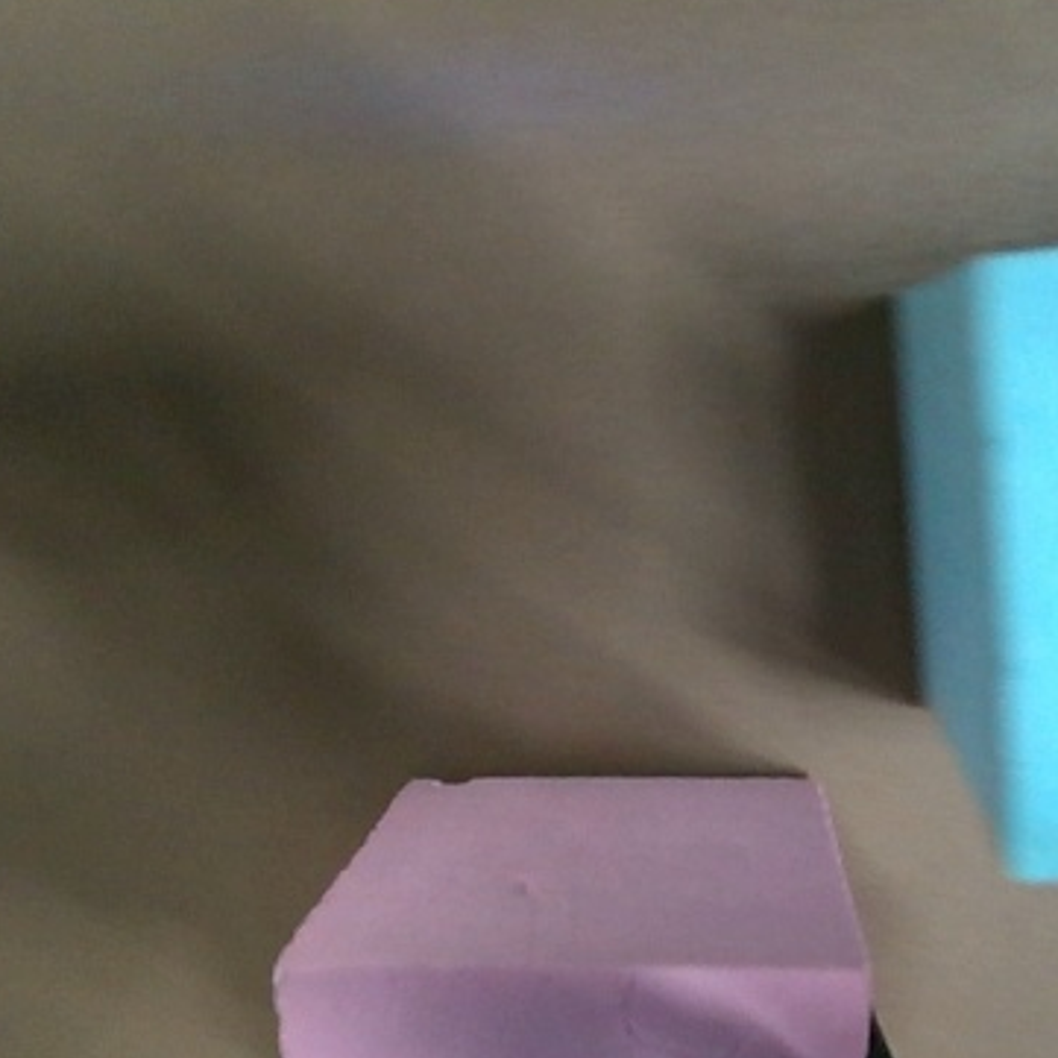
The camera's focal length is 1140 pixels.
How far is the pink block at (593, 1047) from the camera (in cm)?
11.7
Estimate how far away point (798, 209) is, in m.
0.156
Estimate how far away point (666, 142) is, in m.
0.155
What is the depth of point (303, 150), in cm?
15.8
